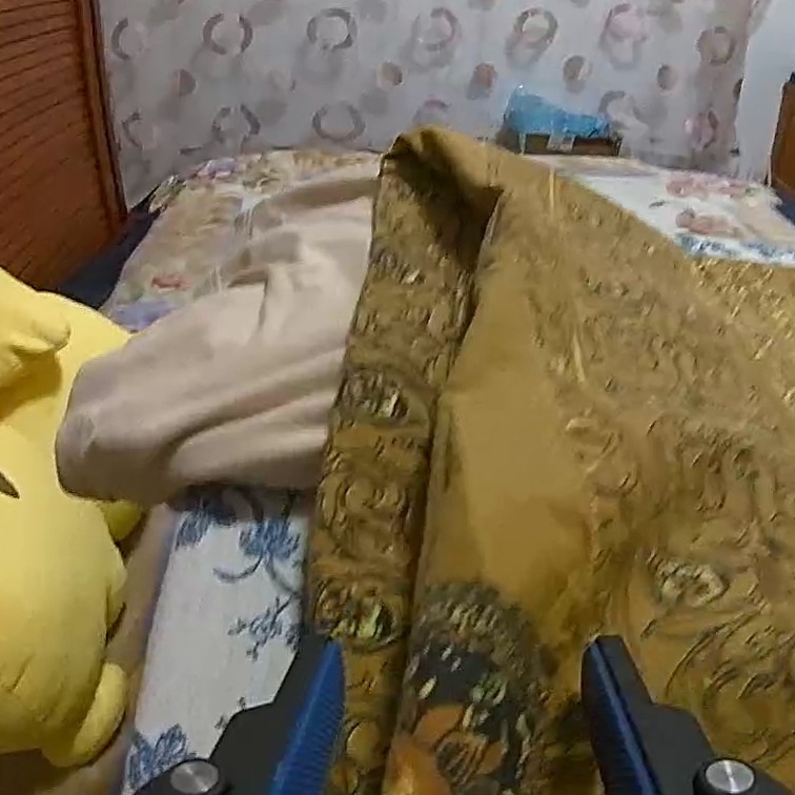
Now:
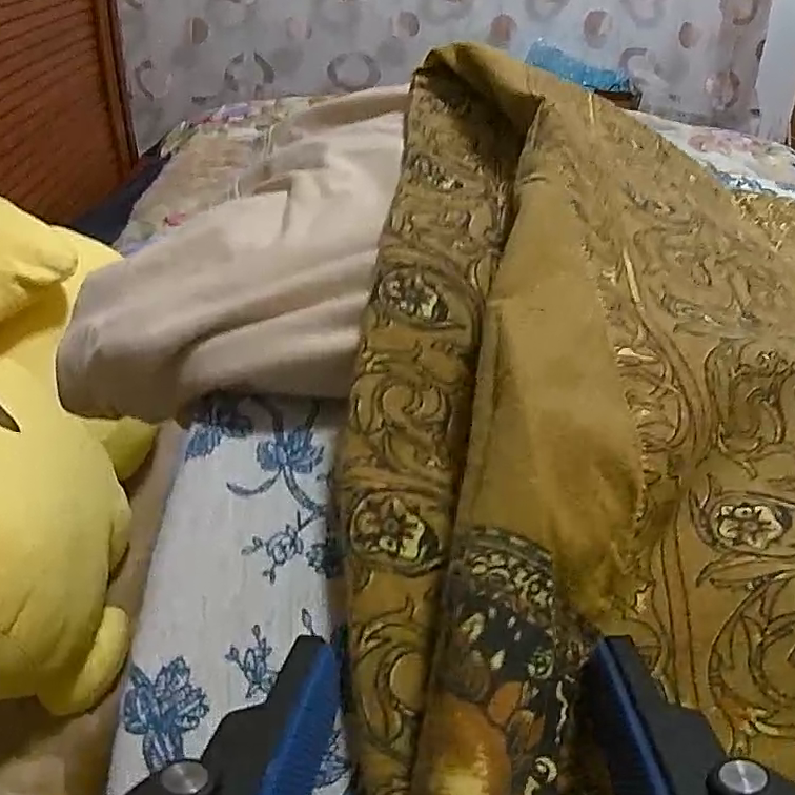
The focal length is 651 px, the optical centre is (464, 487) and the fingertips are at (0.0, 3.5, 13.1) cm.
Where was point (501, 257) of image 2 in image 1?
[457, 353]
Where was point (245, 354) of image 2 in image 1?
[226, 451]
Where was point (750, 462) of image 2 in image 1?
[693, 522]
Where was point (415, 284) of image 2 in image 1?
[377, 384]
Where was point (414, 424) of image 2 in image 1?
[375, 515]
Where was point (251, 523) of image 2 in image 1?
[236, 606]
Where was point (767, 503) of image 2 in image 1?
[706, 565]
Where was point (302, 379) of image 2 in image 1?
[277, 474]
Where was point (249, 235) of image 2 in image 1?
[229, 331]
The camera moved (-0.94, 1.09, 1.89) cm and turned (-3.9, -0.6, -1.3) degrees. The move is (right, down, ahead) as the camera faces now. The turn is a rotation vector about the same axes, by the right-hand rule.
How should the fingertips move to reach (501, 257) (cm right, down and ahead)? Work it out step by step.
Match in image 1: (457, 353)
Lens distortion: too large to triangulate
Depth by eye ~ 16.3 cm
Right of the camera ~ 1.0 cm
Down from the camera ~ -6.0 cm
From the fingertips = (right, down, depth) - fingertips = (1.0, -6.0, 16.3) - (0.0, 3.5, 13.1) = (1.0, -9.5, 3.2) cm
Between the fingers? no
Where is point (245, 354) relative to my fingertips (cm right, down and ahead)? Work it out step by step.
Match in image 1: (226, 451)
Lens distortion: too large to triangulate
Depth by eye ~ 16.8 cm
Right of the camera ~ -6.0 cm
Down from the camera ~ -3.6 cm
From the fingertips = (right, down, depth) - fingertips = (-6.0, -3.6, 16.8) - (0.0, 3.5, 13.1) = (-6.0, -7.1, 3.7) cm
Between the fingers? no
